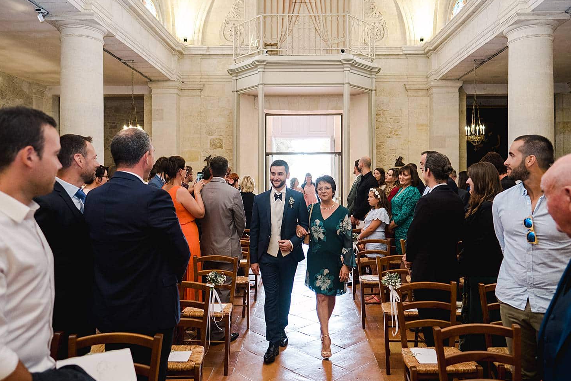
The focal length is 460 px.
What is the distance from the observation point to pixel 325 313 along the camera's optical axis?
13.8ft

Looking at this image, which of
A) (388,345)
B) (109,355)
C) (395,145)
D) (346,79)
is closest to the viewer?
(109,355)

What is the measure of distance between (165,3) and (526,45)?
335 inches

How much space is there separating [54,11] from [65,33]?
1.13 ft

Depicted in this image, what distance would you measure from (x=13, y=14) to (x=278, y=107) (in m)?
6.11

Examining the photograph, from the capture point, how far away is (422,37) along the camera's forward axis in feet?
38.9

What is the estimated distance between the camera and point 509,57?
7.46 metres

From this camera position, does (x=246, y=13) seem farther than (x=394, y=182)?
Yes

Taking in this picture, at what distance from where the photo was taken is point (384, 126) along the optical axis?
11.9 meters

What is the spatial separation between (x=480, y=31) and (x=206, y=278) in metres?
7.19

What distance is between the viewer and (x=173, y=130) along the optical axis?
38.2 feet

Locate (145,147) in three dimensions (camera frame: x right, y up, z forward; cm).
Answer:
(-74, 23, 242)

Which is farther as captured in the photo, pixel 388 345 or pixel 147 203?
pixel 388 345

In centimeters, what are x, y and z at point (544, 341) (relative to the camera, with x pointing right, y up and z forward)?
(93, -54, 163)

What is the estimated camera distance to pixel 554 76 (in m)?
12.1

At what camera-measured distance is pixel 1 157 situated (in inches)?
52.3

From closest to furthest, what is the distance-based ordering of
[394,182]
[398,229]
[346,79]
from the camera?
1. [398,229]
2. [394,182]
3. [346,79]

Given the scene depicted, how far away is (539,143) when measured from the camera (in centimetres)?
263

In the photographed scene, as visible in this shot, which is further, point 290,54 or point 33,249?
point 290,54

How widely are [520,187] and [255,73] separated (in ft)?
27.1

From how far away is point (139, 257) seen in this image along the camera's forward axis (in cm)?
231

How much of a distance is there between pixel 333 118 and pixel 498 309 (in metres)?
11.9

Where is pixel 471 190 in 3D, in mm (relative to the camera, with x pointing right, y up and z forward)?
(1540, -2, 3769)
